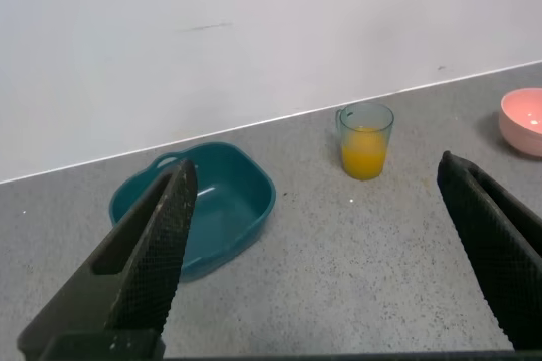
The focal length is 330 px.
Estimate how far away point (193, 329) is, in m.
0.406
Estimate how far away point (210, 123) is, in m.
0.684
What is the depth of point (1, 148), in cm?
61.2
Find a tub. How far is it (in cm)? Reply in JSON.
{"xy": [227, 206], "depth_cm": 54.6}
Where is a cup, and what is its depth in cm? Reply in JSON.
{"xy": [364, 140], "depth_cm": 49.4}
